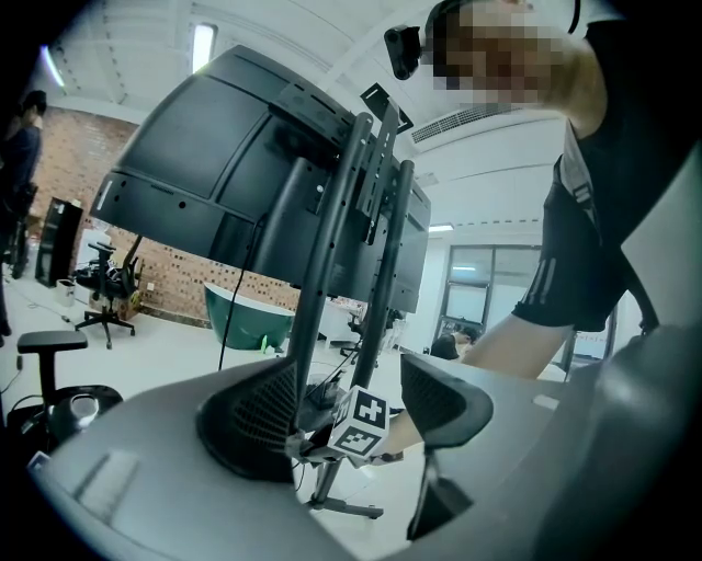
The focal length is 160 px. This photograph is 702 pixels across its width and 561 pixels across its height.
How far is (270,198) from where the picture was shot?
1.147 feet

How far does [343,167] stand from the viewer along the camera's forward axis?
1.069ft

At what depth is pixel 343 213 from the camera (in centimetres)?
31.9

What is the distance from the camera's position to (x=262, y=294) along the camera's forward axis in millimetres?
2557

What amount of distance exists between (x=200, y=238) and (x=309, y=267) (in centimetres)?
23.7

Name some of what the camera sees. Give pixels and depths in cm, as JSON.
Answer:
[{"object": "poles", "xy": [325, 273], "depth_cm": 30.3}]

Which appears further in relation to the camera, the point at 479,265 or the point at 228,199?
the point at 479,265

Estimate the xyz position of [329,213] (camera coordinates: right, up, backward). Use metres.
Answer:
(-0.040, 0.126, -0.312)

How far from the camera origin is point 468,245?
3.282 metres

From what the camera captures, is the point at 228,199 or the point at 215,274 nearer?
the point at 228,199

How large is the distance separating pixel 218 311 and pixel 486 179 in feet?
11.994

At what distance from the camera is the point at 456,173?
155.1cm

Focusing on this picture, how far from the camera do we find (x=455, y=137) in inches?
44.52

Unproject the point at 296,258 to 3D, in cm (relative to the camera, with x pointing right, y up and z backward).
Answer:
(-12.5, 4.5, -37.4)

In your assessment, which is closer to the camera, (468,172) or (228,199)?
(228,199)

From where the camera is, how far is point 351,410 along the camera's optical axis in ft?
0.619

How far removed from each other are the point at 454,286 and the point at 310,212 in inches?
151.87

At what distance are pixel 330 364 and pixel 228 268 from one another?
2.071 meters
